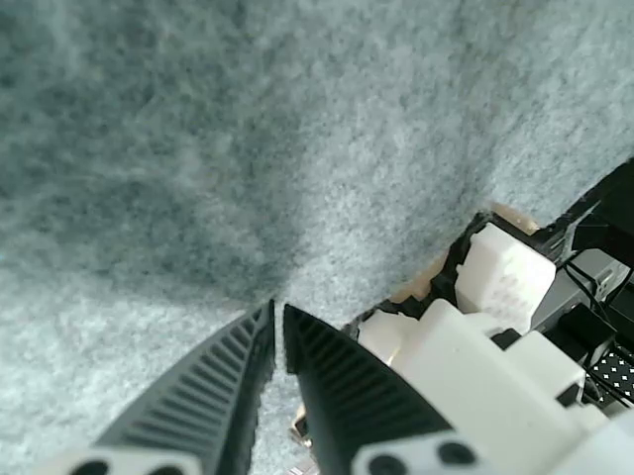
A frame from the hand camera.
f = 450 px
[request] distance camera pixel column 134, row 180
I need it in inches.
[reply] 3.6 inches, roughly.
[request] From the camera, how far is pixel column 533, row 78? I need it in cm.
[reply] The depth is 14.8 centimetres.
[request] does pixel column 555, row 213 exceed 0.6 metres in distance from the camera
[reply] No.
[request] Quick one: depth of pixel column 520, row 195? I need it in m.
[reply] It's about 0.210 metres away.
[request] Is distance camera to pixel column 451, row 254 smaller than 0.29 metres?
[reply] Yes.
